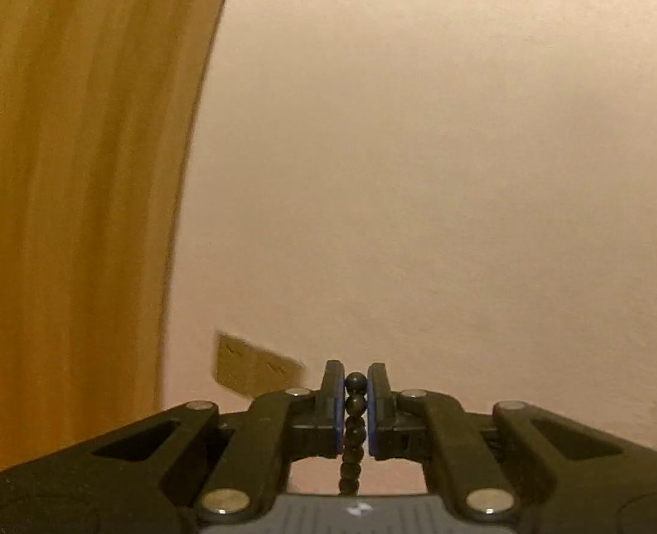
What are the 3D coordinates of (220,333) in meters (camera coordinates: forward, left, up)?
(0.725, 0.179, -0.110)

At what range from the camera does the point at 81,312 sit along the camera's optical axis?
2.086ft

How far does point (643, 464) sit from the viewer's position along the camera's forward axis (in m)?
0.058

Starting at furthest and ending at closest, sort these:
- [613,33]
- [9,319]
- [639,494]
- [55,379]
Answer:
[55,379] → [9,319] → [613,33] → [639,494]

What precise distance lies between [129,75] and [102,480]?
27.72 inches

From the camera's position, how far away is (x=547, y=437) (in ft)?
0.258

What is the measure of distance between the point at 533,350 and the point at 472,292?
102mm

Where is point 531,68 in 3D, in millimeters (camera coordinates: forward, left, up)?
(475, -245, 245)

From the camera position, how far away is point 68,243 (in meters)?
0.598

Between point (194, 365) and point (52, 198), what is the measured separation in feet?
1.218

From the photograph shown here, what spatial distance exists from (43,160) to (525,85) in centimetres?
64.6

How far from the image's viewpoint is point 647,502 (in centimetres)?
4.9

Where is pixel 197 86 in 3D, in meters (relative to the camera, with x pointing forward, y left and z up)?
(0.742, 0.239, 0.322)

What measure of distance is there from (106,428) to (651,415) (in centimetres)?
83.3

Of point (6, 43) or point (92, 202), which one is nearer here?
point (6, 43)

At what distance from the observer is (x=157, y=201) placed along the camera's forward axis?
28.89 inches

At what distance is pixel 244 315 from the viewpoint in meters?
0.698

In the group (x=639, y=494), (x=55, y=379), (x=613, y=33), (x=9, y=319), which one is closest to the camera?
(x=639, y=494)

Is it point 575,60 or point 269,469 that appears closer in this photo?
point 269,469

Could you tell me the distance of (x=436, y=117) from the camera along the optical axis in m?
0.538

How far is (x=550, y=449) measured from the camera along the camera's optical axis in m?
0.069

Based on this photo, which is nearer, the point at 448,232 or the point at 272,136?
the point at 448,232

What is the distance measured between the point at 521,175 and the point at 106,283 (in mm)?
627
